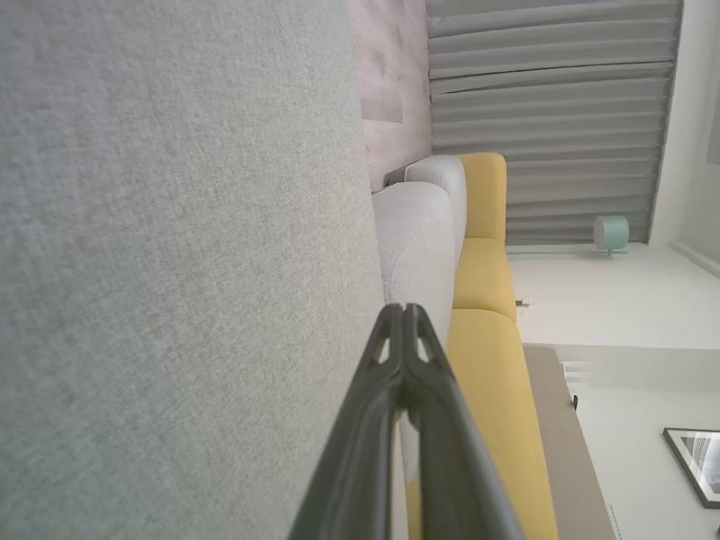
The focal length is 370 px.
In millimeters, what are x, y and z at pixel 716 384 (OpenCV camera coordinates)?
(1859, 596, 1641)

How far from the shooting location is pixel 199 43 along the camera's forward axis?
163 mm

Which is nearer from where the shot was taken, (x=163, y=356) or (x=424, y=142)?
(x=163, y=356)

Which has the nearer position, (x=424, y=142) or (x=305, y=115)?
(x=305, y=115)

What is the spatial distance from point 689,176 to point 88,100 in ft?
13.608

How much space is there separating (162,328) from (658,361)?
2.295 meters

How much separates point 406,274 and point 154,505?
0.594 meters

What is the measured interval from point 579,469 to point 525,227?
9.039 ft

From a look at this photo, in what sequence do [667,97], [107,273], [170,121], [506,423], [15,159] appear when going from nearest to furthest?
[15,159] → [107,273] → [170,121] → [506,423] → [667,97]

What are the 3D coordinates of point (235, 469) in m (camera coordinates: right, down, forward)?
(-0.058, 0.093, 0.171)

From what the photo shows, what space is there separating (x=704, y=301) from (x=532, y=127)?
1978 mm

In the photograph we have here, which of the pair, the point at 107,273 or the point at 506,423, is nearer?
the point at 107,273

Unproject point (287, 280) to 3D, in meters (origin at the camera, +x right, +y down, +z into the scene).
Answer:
(-0.041, 0.006, 0.217)

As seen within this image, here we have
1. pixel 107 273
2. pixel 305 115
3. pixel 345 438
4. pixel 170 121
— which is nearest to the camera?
pixel 345 438

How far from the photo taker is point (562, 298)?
92.51 inches

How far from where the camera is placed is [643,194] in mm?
3083

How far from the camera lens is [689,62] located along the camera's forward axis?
2629 mm

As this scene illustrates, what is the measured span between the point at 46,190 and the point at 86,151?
0.018 m

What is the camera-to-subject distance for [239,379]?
0.579ft

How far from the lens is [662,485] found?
1276 mm

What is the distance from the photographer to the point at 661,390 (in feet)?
5.716

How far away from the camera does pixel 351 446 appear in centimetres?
6.0

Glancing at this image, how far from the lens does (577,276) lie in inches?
104.91
